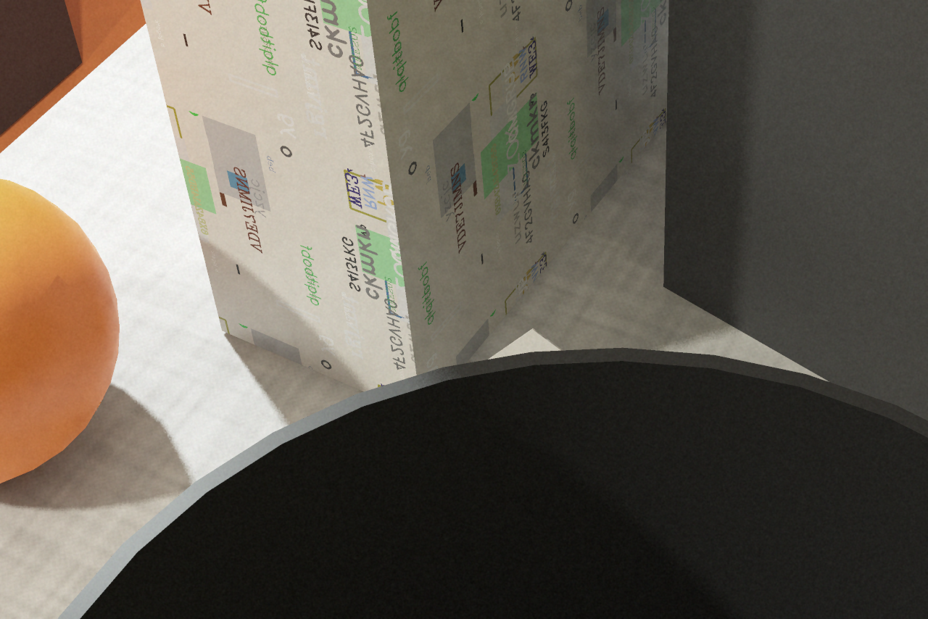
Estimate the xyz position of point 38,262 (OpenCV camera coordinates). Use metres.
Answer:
(-0.090, -0.010, 0.352)

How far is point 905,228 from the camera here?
0.342m

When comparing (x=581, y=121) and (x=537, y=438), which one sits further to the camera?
(x=581, y=121)

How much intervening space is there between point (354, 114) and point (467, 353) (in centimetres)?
8.7

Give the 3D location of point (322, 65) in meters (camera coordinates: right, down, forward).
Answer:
(-0.028, -0.048, 0.326)

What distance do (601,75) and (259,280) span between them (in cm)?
9.9

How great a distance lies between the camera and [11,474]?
0.365 m

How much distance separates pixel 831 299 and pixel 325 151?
119 mm

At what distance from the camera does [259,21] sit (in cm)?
32.8

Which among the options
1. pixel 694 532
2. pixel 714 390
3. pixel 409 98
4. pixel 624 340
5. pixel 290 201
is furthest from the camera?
pixel 624 340

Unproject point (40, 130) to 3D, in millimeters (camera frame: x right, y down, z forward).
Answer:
(-122, -52, 479)

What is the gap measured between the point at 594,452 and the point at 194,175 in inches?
5.38

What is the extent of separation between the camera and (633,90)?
433 mm

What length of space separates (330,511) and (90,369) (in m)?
0.107

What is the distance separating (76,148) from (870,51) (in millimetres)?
241

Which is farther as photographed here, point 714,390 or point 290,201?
point 290,201

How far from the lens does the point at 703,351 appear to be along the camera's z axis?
1.307ft

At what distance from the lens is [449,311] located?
0.382m

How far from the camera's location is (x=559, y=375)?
270mm

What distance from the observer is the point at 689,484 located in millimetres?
285

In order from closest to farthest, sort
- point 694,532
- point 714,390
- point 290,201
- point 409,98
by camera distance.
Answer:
point 714,390 < point 694,532 < point 409,98 < point 290,201

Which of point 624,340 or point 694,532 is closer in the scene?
point 694,532

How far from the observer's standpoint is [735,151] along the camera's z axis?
1.204ft
